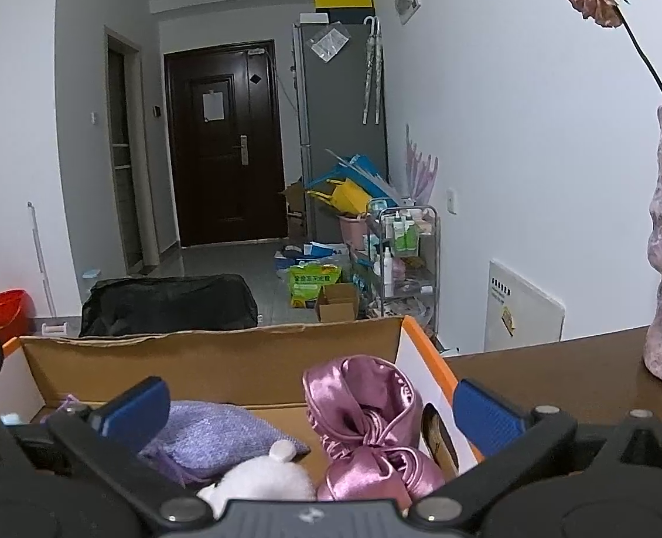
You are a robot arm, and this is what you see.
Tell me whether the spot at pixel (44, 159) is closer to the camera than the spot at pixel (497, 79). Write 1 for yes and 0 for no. 0
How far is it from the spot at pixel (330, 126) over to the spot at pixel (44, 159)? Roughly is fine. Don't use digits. one hundred eighty-three centimetres
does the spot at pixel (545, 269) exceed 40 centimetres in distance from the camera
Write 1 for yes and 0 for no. 1
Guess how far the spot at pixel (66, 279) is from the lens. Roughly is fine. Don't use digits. two hundred thirty-nine centimetres
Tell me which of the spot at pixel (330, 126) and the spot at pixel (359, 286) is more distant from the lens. the spot at pixel (330, 126)
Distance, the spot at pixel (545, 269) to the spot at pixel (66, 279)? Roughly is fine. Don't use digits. two hundred sixty-one centimetres
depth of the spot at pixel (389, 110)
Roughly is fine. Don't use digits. two hundred sixty-one centimetres
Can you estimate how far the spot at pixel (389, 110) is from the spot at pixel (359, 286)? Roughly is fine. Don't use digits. one hundred fifteen centimetres
